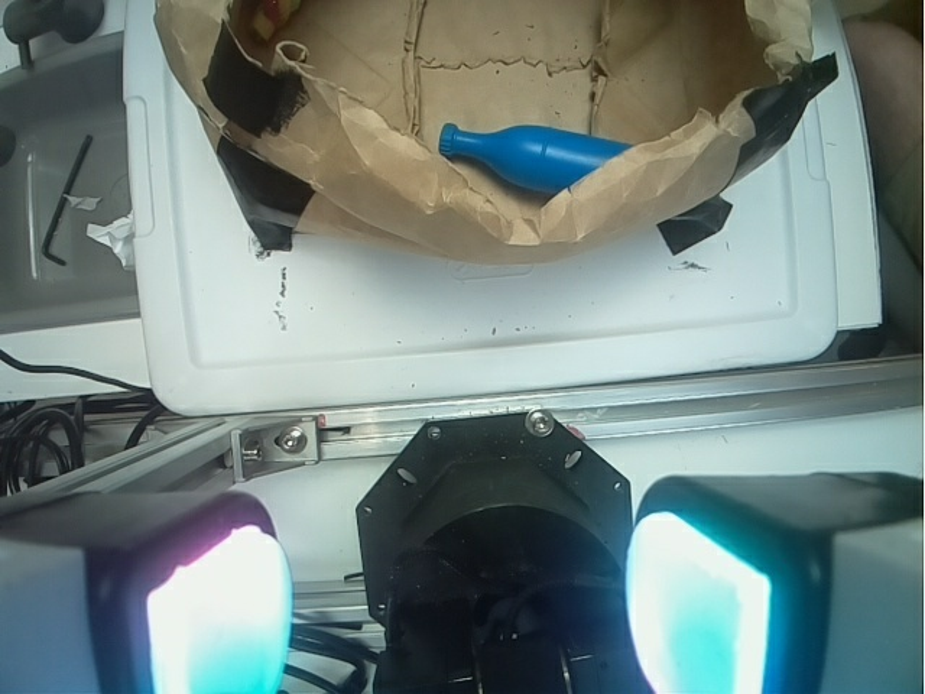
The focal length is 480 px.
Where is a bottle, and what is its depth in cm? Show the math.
Position in the image: (554, 165)
Endpoints: (524, 187), (537, 126)
Size in the image = sqrt((537 - 524)^2 + (187 - 126)^2) = 62 px
Physical size: about 3.6 cm
Distance from the camera = focal length * physical size / size in the image = 480 * 3.6 / 62 = 27.9 cm
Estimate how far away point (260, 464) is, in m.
0.32
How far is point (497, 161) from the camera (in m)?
0.28
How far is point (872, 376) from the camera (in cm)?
30.7
